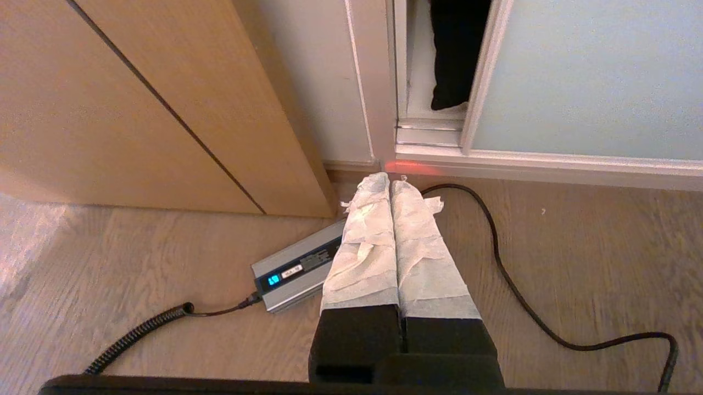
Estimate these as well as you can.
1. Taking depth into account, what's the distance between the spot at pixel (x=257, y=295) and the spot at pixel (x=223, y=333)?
0.113 m
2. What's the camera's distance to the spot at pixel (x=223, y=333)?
0.753 m
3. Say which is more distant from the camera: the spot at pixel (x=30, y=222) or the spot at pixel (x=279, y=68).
The spot at pixel (x=30, y=222)
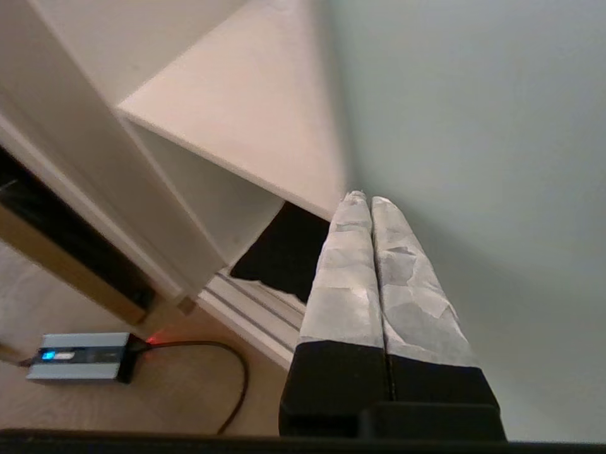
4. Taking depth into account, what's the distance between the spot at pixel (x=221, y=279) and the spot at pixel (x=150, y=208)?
0.278 m
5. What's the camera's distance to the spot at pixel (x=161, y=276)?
0.899 m
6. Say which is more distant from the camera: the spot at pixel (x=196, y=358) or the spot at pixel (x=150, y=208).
The spot at pixel (x=196, y=358)
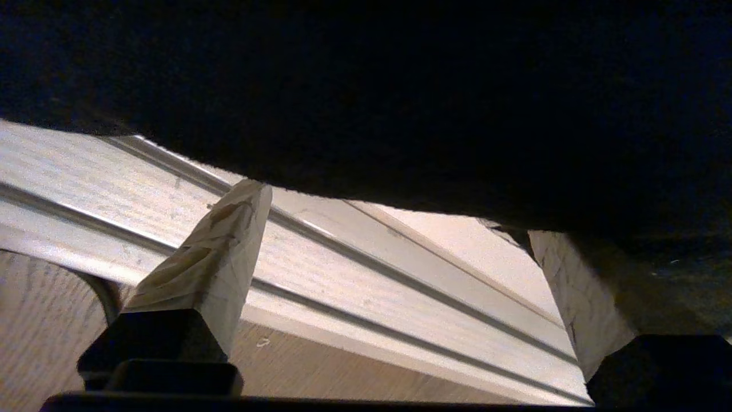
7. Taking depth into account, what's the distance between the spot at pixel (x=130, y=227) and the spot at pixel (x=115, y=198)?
0.016 m
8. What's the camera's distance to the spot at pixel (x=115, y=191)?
0.185 m
